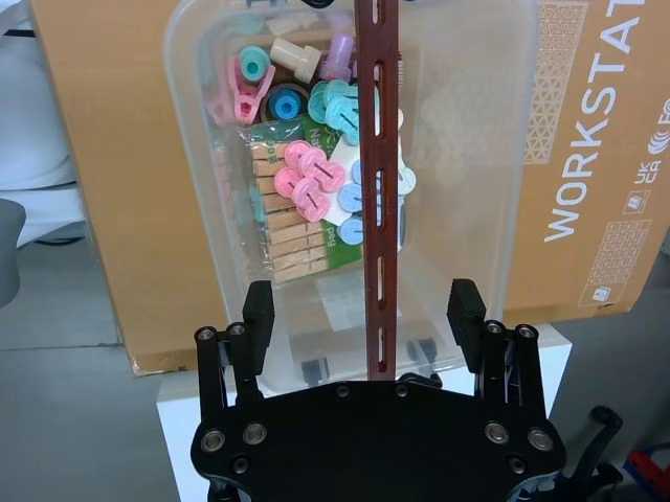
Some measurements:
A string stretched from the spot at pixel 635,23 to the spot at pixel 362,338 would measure 0.391 m.
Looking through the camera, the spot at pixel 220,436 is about 0.112 m away.
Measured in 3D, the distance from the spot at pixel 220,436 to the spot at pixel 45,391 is 1.205 m.
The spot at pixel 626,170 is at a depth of 0.456 m.
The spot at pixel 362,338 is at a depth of 0.333 m.
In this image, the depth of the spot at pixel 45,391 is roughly 1.039 m.
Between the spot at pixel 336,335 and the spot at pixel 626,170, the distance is 0.381 m.
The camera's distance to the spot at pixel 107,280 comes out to 0.408 m.
